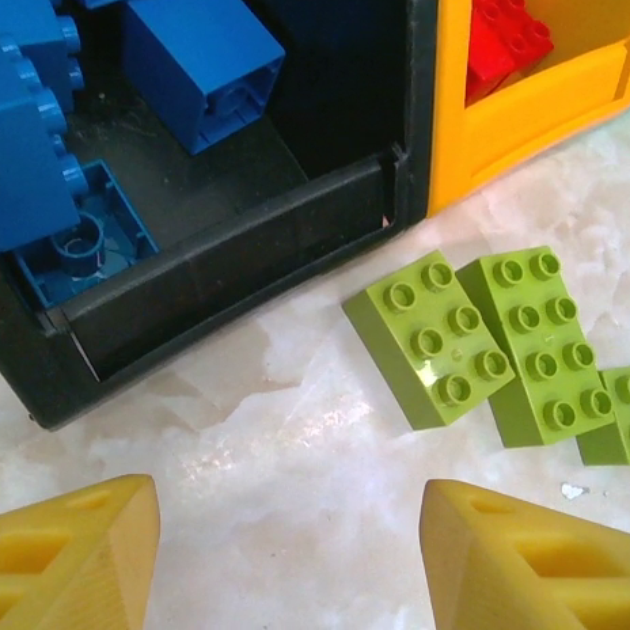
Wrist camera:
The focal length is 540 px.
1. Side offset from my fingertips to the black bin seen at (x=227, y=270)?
It comes to 1.5 centimetres to the left.
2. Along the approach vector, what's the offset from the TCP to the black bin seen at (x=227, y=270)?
5.3 centimetres forward.
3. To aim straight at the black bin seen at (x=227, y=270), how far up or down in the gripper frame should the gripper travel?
A correction of 2.3 centimetres up.
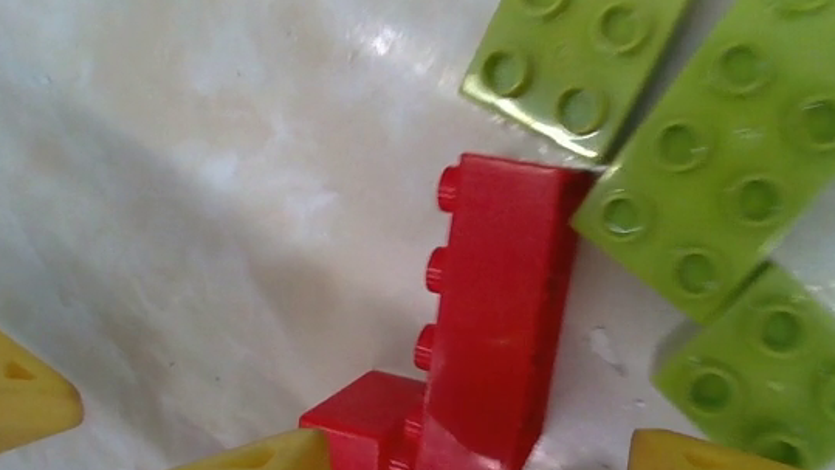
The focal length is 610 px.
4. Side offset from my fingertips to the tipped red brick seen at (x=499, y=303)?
It comes to 0.4 centimetres to the right.
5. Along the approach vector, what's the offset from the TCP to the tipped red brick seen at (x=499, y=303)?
2.5 centimetres forward.
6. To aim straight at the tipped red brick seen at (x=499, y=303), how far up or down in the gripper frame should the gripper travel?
A correction of 1.3 centimetres up.
